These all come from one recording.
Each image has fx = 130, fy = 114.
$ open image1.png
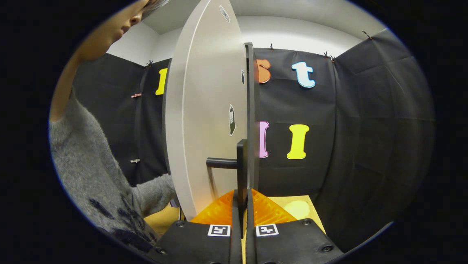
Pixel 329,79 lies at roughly 29.6 inches from the camera.
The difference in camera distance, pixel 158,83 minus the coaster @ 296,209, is 16.9 inches.
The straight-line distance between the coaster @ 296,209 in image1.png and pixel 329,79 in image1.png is 42.5 inches.
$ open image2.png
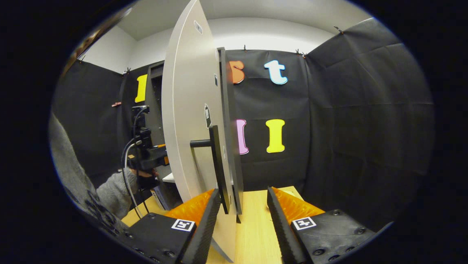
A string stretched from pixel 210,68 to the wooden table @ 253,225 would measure 30.5 inches.
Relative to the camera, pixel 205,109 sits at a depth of 9.4 inches.
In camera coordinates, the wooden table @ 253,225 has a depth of 19.9 inches.
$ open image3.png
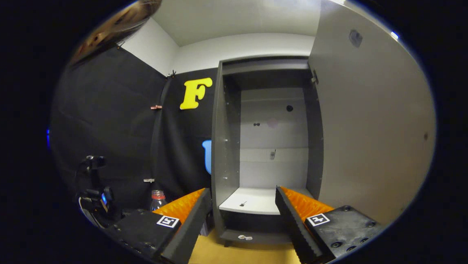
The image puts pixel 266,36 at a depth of 44.8 inches.
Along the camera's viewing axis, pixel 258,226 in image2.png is 19.6 inches out.
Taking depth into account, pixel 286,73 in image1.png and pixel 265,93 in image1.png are 10.0 inches apart.
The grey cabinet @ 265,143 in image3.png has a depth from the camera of 25.0 inches.
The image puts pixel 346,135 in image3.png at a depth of 8.4 inches.
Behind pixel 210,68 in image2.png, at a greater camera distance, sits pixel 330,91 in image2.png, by 16.0 inches.
